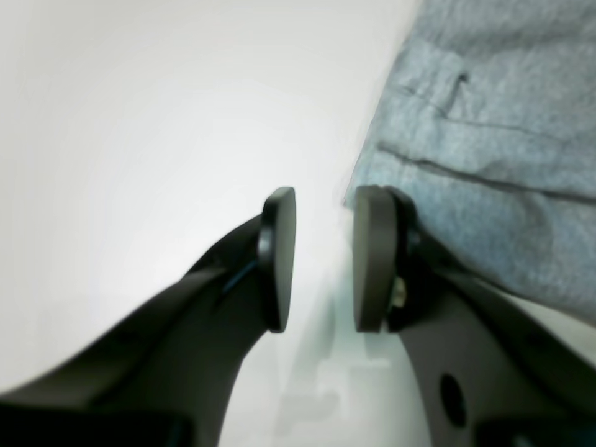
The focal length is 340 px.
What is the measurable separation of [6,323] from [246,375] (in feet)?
0.41

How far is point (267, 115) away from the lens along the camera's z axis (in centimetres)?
20.0

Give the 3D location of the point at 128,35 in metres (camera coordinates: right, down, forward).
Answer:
(-0.097, -0.109, 0.208)

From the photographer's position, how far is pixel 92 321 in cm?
18.9

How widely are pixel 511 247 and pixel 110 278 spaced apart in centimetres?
21.8

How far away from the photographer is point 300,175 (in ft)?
0.64

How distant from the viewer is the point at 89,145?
20.1 centimetres

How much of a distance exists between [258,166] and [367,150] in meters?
0.06

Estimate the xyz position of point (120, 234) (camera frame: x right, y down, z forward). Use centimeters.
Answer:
(-9.4, 0.6, 19.4)

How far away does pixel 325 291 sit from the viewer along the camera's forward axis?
0.19 m

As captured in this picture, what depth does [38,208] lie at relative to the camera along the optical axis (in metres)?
0.20

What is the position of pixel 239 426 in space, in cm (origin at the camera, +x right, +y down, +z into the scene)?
(-3.0, 10.6, 17.9)

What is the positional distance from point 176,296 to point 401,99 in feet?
0.56

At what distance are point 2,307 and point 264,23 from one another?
0.21 meters

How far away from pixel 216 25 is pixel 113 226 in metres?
0.13

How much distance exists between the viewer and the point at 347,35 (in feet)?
0.67

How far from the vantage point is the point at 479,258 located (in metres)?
0.18

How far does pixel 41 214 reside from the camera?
7.76 inches
